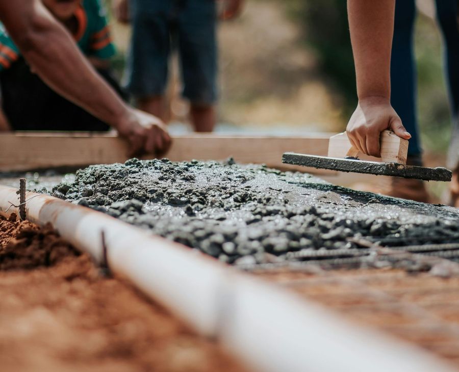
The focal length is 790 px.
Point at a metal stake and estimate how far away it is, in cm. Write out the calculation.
Position in the image: (22, 198)
Edges: (22, 178), (22, 220)
Size in the image = 220 - 178 = 42 px
Physical size ≈ 6.9 cm
Depth = focal length · physical size / size in the image = 790 · 6.9 / 42 = 129.8 cm
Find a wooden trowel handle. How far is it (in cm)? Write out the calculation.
Position in the image: (387, 144)
Edges: (329, 145), (407, 148)
Size in the image = √((407 - 329)² + (148 - 145)²) = 78 px
Physical size ≈ 14.1 cm
Depth = focal length · physical size / size in the image = 790 · 14.1 / 78 = 142.8 cm
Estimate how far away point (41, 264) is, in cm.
109.8
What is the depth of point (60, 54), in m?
1.785
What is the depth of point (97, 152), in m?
1.880
